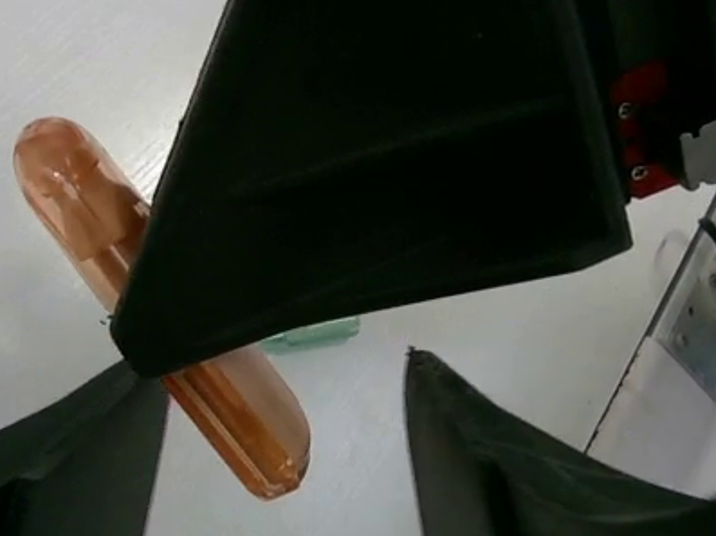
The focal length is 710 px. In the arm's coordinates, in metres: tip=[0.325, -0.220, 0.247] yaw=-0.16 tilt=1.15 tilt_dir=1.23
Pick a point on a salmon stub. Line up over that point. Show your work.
Salmon stub: at (244, 417)
Going straight down, the gripper lands at: (127, 419)
Error right in the image: about -0.009 m (as if seen from straight overhead; perspective puts the point's pixel right of the landing spot)
Error up in the image: about -0.012 m
Image right, in the arm's axes = (cos(yaw), sin(yaw)) = (cos(-0.16), sin(-0.16)) = (0.987, -0.159)
Image up, in the arm's axes = (-sin(yaw), cos(yaw)) = (0.159, 0.987)
Move = error right * image right + error up * image up = -0.009 * (0.987, -0.159) + (-0.012) * (0.159, 0.987) = (-0.011, -0.010) m
New position = tip + move = (0.325, -0.220) + (-0.011, -0.010) = (0.314, -0.230) m
Length of the move = sqrt((-0.011)^2 + (-0.010)^2) = 0.015 m
Lined up before moving (within 0.02 m)? 0.015 < 0.02, so yes
